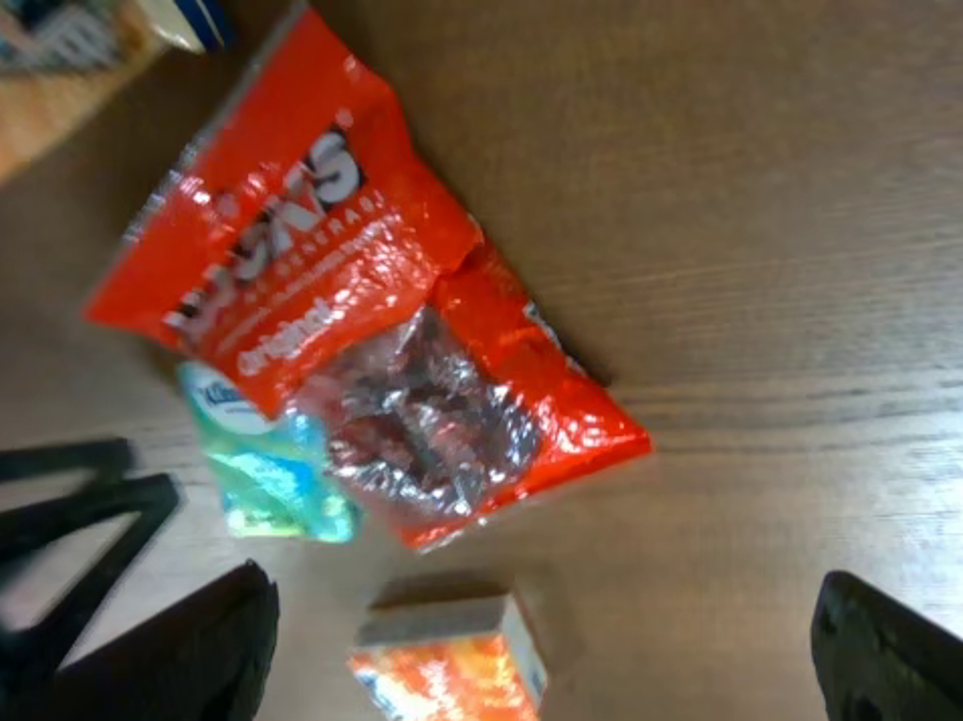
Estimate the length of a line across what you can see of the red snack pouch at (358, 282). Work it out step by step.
Actual span ≈ 15.5 cm
Edge pixels: (186, 153), (602, 465)
Span in pixels = √((602 - 186)² + (465 - 153)²) = 520 px
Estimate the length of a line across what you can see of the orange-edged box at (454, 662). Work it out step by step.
Actual span ≈ 8.1 cm
Edge pixels: (352, 666), (539, 659)
Span in pixels = √((539 - 352)² + (666 - 659)²) = 187 px
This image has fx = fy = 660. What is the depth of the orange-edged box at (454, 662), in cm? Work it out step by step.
Distance = focal length × actual span / span in pixels = 660 × 8.1 / 187 = 28.6 cm
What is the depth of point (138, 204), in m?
0.24
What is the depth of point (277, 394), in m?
0.19
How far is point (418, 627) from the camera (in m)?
0.28
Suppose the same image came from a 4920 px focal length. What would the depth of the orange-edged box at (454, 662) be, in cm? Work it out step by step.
Distance = focal length × actual span / span in pixels = 4920 × 8.1 / 187 = 213.1 cm
